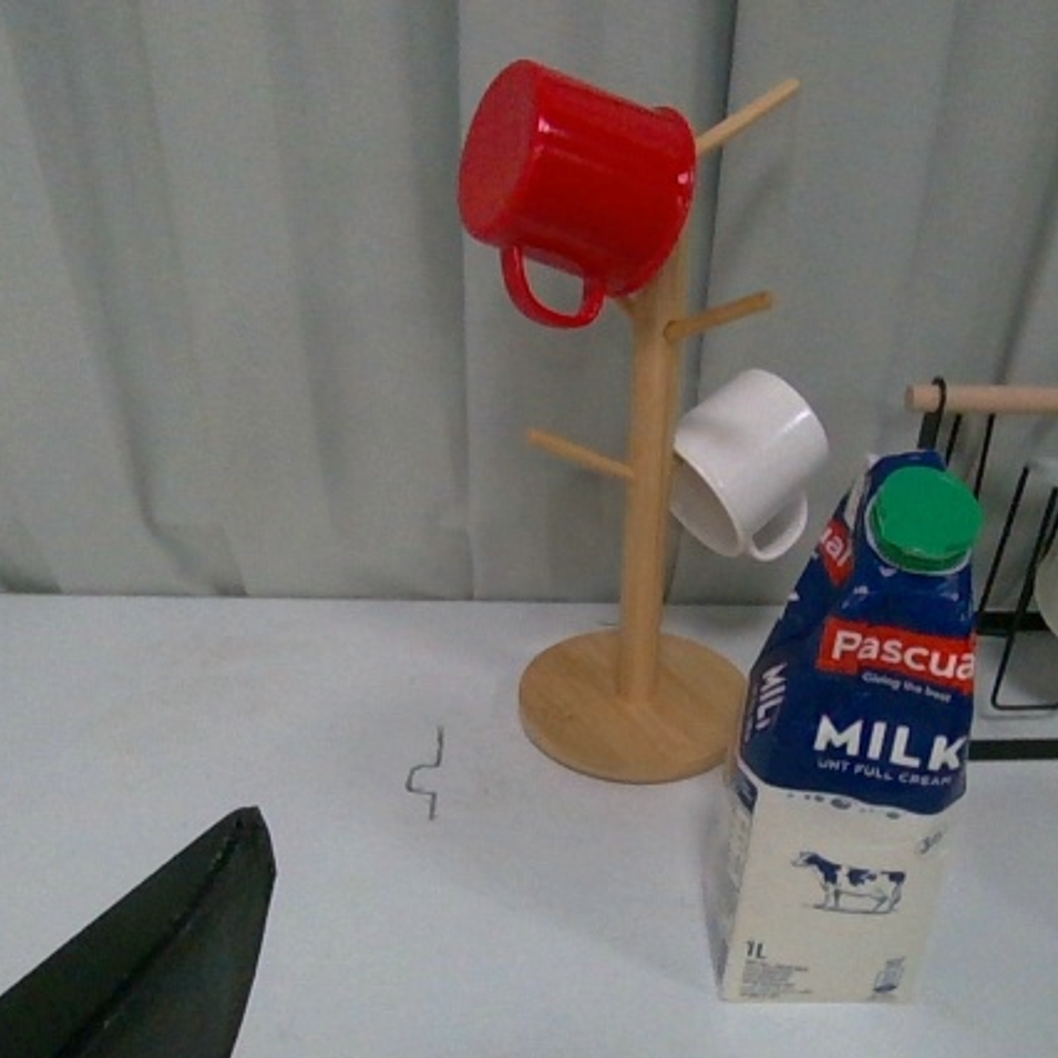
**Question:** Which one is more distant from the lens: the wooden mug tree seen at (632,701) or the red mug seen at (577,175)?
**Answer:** It would be the wooden mug tree.

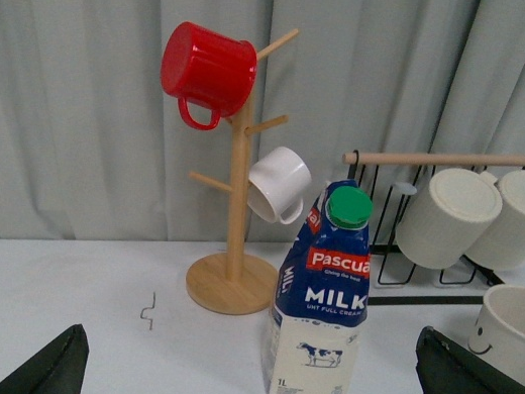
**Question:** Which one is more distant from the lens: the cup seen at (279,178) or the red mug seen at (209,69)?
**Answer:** It would be the cup.

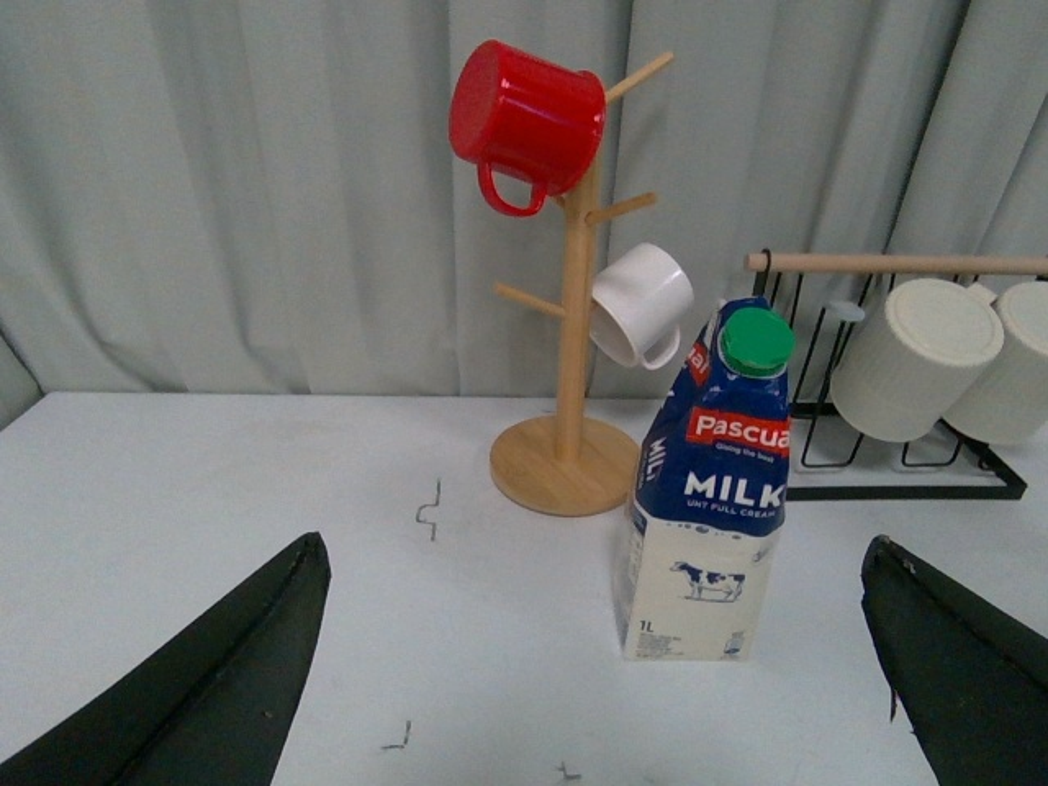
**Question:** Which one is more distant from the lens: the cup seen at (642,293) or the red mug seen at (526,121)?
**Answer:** It would be the cup.

